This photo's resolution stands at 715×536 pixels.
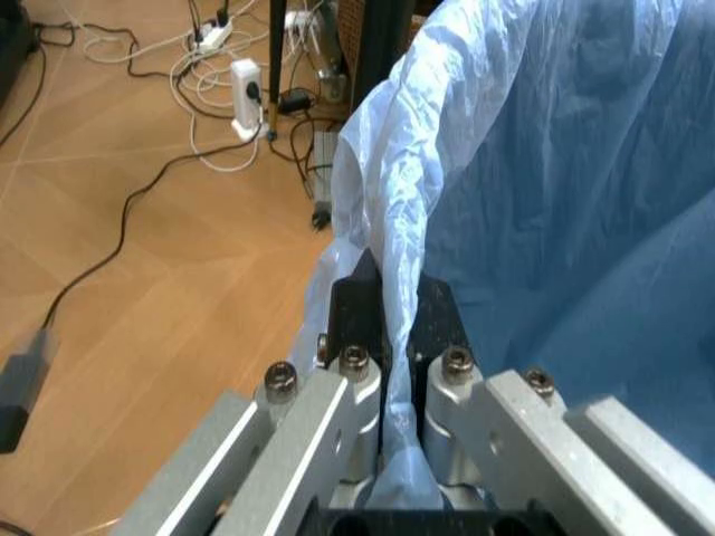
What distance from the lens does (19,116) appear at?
3.495 feet

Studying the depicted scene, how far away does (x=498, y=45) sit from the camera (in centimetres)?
12.8

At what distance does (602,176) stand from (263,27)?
1687mm

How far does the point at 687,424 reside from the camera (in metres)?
0.185

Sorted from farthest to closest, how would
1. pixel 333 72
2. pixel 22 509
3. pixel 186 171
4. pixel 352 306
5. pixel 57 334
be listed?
pixel 333 72, pixel 186 171, pixel 57 334, pixel 22 509, pixel 352 306

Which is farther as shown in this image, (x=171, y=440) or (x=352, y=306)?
(x=171, y=440)

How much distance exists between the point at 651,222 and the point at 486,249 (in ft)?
0.239

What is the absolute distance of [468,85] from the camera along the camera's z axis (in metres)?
0.126

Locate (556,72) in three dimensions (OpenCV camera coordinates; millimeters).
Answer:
(82, -60, 146)

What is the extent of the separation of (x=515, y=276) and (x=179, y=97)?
129.1cm

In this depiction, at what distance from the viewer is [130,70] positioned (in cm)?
127.2

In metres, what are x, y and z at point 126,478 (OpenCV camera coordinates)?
(-0.371, 0.253, 0.580)

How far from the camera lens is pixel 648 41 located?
0.448 ft

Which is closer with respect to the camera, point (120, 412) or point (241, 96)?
point (120, 412)

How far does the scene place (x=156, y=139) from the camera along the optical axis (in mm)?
1071

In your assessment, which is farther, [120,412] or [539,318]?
[120,412]

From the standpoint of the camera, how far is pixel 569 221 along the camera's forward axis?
0.179 m

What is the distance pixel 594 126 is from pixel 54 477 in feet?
2.537

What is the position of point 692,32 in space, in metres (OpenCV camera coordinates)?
(0.126, -0.067, 0.137)

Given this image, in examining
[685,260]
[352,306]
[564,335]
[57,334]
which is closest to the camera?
[352,306]

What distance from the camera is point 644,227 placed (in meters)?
0.169

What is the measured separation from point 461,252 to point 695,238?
101 mm

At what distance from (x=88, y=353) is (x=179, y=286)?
7.37 inches
